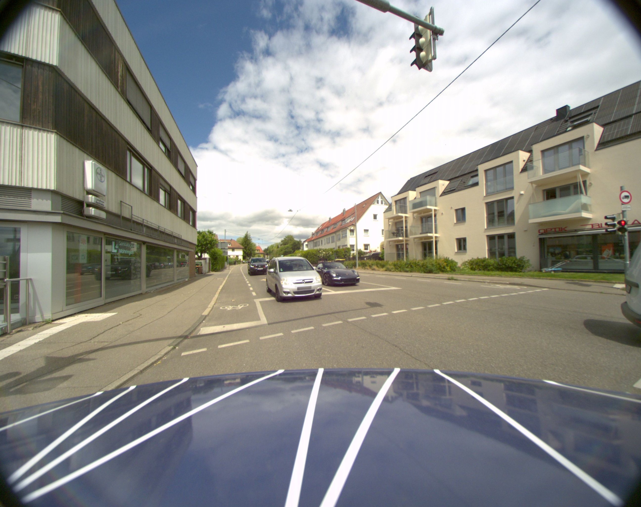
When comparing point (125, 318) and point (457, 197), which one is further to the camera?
point (457, 197)

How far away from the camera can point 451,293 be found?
9.53 meters

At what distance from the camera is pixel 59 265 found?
5594mm

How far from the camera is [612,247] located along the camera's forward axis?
3.65 metres

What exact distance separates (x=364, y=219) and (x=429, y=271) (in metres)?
25.5

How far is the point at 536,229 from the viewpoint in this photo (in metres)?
15.9

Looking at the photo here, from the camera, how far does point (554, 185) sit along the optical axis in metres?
15.1

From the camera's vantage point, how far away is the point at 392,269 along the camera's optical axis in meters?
22.0

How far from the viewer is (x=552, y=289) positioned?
1036cm

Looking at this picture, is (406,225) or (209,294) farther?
(406,225)

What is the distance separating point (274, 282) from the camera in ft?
27.6

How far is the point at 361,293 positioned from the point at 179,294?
875 cm

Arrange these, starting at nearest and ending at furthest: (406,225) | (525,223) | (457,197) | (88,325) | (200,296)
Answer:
(88,325) < (200,296) < (525,223) < (457,197) < (406,225)

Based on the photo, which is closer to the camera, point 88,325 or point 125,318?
point 88,325

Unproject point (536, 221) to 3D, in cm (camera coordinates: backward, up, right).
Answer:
(-1477, 228, 1409)

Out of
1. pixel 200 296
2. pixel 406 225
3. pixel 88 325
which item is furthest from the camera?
pixel 406 225

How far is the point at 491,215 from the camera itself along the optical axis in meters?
19.7

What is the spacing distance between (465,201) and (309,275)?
61.9ft

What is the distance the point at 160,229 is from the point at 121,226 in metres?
3.57

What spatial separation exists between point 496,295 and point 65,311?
1391cm

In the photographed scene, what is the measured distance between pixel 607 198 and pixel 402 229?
18.8 m

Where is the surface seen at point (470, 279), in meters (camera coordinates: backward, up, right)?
(-13.82, -1.42, 9.13)

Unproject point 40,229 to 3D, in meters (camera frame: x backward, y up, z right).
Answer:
(-5.04, 0.60, -6.30)
